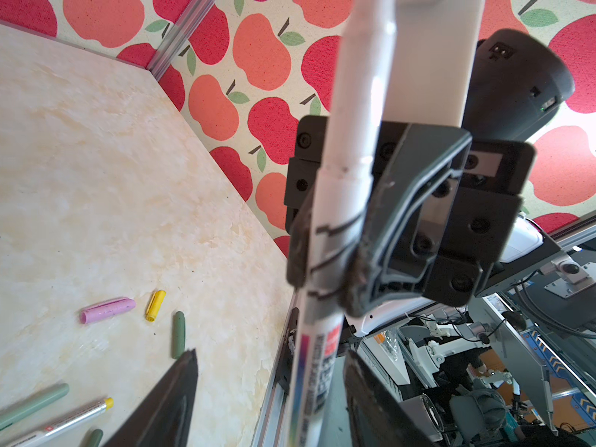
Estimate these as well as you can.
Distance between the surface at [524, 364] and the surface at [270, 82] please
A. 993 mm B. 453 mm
A. 993 mm
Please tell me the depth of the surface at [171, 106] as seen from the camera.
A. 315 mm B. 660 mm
B. 660 mm
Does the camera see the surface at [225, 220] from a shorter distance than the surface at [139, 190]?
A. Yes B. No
B. No
